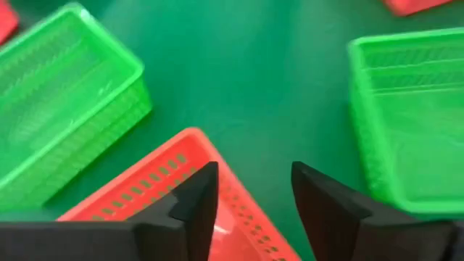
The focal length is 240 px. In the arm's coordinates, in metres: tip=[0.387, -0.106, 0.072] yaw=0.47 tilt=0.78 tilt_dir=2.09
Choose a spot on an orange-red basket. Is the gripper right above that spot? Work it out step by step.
Orange-red basket: at (249, 240)
Spot straight below the gripper: (252, 200)
Gap right in the image: about -0.003 m
Gap up in the image: about -0.029 m
Image right, in the arm's axes = (cos(yaw), sin(yaw)) = (cos(0.47), sin(0.47)) = (0.892, 0.453)
Image up, in the arm's axes = (-sin(yaw), cos(yaw)) = (-0.453, 0.892)
Move = gap right * image right + gap up * image up = -0.003 * (0.892, 0.453) + (-0.029) * (-0.453, 0.892) = (0.010, -0.027) m
Target = tip + move = (0.387, -0.106) + (0.010, -0.027) = (0.397, -0.133) m
Length of the move = sqrt(0.010^2 + (-0.027)^2) = 0.029 m
Lined up (within 0.02 m)? 0.029 >= 0.02, so no
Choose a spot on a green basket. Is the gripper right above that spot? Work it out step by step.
Green basket: at (75, 98)
Spot straight below the gripper: (252, 200)
Gap right in the image: about -0.176 m
Gap up in the image: about 0.102 m
Image right, in the arm's axes = (cos(yaw), sin(yaw)) = (cos(0.47), sin(0.47)) = (0.892, 0.453)
Image up, in the arm's axes = (-sin(yaw), cos(yaw)) = (-0.453, 0.892)
Move = gap right * image right + gap up * image up = -0.176 * (0.892, 0.453) + 0.102 * (-0.453, 0.892) = (-0.203, 0.011) m
Target = tip + move = (0.387, -0.106) + (-0.203, 0.011) = (0.184, -0.095) m
Length of the move = sqrt((-0.203)^2 + 0.011^2) = 0.203 m
Lined up (within 0.02 m)? 0.203 >= 0.02, so no
